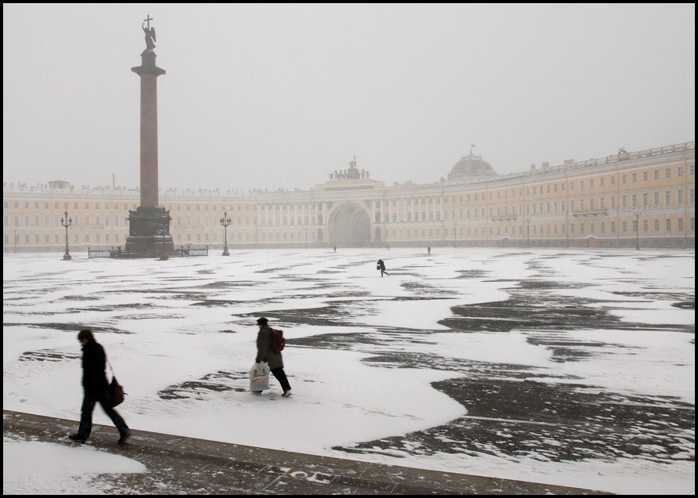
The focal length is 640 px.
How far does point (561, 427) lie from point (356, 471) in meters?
2.84

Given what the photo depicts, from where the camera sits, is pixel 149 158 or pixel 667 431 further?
pixel 149 158

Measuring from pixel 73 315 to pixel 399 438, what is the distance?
12833mm

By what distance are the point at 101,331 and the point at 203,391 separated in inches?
243

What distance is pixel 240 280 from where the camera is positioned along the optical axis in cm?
3069

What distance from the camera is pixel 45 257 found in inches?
2896

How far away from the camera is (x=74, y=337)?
1370 cm

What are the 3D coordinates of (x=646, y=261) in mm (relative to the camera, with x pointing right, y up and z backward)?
(19875, -862, -42438)

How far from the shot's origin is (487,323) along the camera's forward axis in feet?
50.3

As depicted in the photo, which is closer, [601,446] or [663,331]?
[601,446]

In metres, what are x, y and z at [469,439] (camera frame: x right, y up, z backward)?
(1.35, -2.14, -7.15)

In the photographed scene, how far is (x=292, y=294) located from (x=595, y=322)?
37.0 feet

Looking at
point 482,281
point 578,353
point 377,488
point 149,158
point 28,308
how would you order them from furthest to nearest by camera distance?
point 149,158 > point 482,281 > point 28,308 > point 578,353 > point 377,488

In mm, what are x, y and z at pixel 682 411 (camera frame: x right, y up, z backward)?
(4257, -2071, -8109)

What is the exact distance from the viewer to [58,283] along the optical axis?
1184 inches

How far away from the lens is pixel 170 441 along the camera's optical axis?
6.96 m

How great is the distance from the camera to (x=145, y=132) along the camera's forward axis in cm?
5250

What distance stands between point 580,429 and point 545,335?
631cm

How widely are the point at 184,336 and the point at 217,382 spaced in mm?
4259

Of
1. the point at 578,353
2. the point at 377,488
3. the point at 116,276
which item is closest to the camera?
the point at 377,488

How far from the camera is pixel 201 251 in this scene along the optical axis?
7119 centimetres

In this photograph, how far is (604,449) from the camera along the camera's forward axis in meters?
6.77

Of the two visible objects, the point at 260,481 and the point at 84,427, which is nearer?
the point at 260,481
